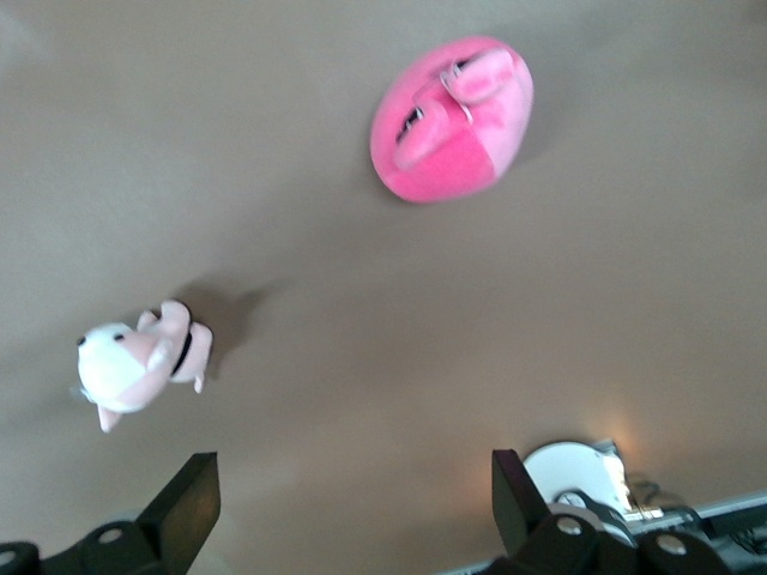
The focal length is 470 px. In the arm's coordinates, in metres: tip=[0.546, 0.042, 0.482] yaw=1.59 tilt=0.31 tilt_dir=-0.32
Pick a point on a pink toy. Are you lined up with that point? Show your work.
Pink toy: at (451, 120)
Going straight down, the gripper lands at: (409, 199)
Offset right in the image: about 0.041 m
Offset up in the image: about 0.092 m
Image right, in the arm's axes = (cos(yaw), sin(yaw)) = (cos(1.59), sin(1.59)) = (-0.019, 1.000)
Image up, in the arm's axes = (-sin(yaw), cos(yaw)) = (-1.000, -0.019)
Move = offset right * image right + offset up * image up = 0.041 * (-0.019, 1.000) + 0.092 * (-1.000, -0.019) = (-0.093, 0.039) m
Goal = tip + move = (0.546, 0.042) + (-0.093, 0.039) = (0.453, 0.081) m
Length of the move = sqrt((-0.093)^2 + 0.039^2) = 0.101 m
Lined up (within 0.02 m)? 0.101 >= 0.02, so no
